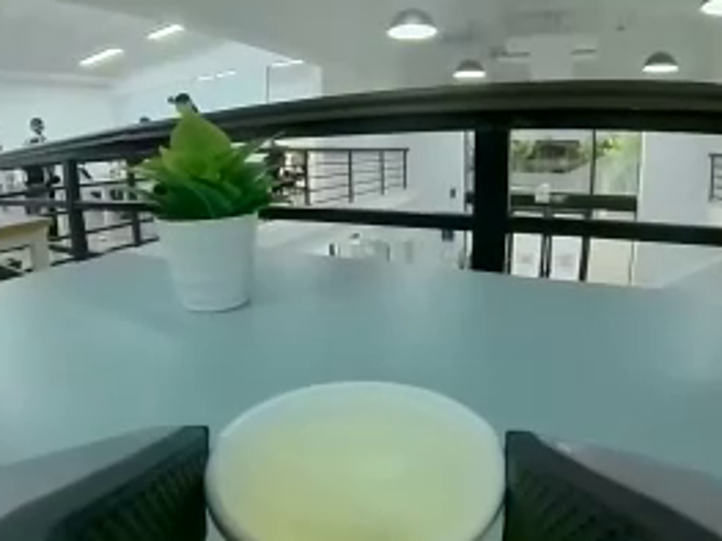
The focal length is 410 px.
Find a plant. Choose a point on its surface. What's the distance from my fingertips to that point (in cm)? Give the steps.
Where the fingertips would meet: at (329, 427), depth ≈ 10.7 cm
Plant: at (204, 174), depth ≈ 39.2 cm
Forward = object depth - fingertip depth = 39.2 - 10.7 = 28.5 cm
Right of the fingertips ≈ -14.1 cm
Down from the fingertips ≈ -11.0 cm
Total distance = sqrt(forward^2 + right^2 + down^2) = sqrt(28.5^2 + (-14.1)^2 + (-11.0)^2) = 33.6 cm
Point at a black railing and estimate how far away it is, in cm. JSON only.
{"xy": [698, 111], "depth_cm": 51.6}
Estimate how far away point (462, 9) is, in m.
5.680
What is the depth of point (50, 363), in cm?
30.6
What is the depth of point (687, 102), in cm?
52.2
